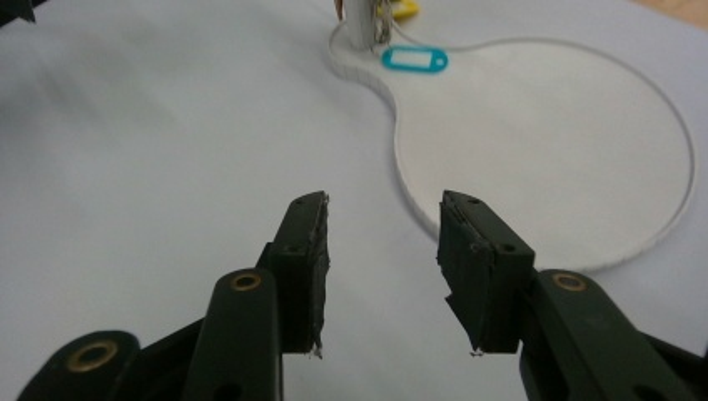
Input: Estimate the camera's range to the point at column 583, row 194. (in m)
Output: Around 0.203 m.
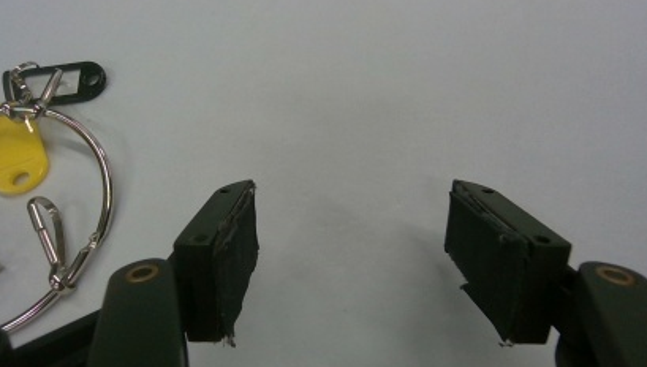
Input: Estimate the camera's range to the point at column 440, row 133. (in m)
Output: Around 0.140 m.
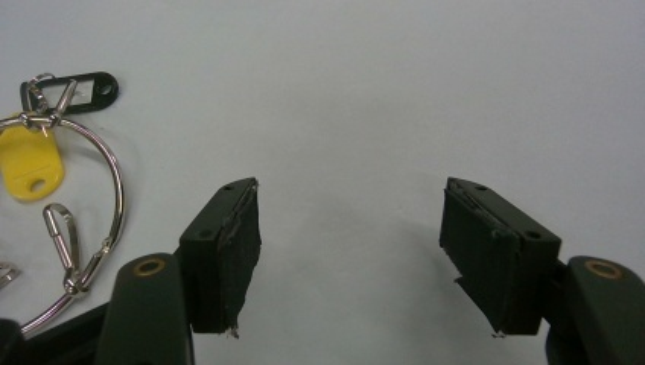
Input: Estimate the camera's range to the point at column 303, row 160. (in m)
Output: Around 0.139 m.
